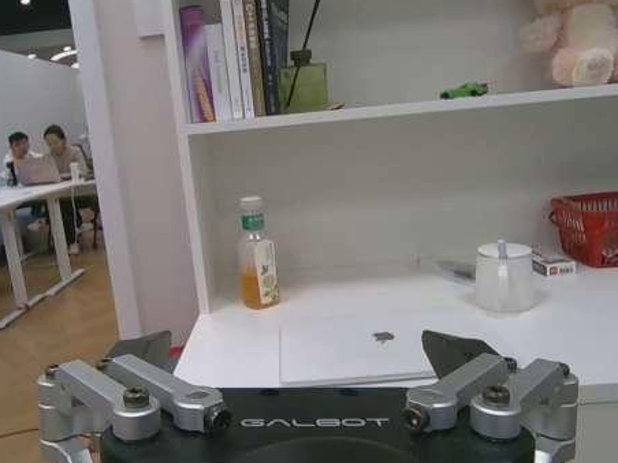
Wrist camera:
(1) What's the camera's distance to the surface at (187, 314)? Answer in cm. Return JSON.
Solution: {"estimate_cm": 124.6}
(2) Find a laptop and give the pixel. Return JSON.
Solution: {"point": [371, 347]}
